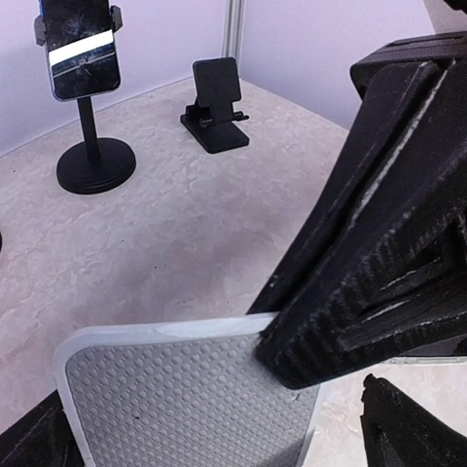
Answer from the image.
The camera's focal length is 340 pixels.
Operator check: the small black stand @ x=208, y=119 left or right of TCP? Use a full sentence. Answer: Relative to the gripper, the small black stand @ x=208, y=119 is on the left.
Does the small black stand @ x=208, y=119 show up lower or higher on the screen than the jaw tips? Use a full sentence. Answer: The small black stand @ x=208, y=119 is higher in the photo.
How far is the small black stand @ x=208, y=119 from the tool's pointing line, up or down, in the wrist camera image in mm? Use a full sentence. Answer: For the arm to point straight at the small black stand @ x=208, y=119, its up/down shift in the gripper's own frame is 26 millimeters up.
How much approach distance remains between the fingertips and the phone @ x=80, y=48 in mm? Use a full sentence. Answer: Moving straight along its axis, the tool tip reaches the level of the phone @ x=80, y=48 after 270 millimeters.
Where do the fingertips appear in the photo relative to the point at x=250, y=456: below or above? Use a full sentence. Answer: In the photo, the fingertips are above the point at x=250, y=456.
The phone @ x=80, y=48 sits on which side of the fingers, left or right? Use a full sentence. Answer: In this image, the phone @ x=80, y=48 sits on the gripper's left.
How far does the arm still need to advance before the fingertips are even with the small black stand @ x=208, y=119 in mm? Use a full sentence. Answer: Along where the gripper points, the separation between its tips and the small black stand @ x=208, y=119 is 439 millimeters.
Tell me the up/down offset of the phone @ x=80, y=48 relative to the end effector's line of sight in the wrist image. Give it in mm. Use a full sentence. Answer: In the tool frame, the phone @ x=80, y=48's up/down displacement from the approach line is 125 millimeters up.
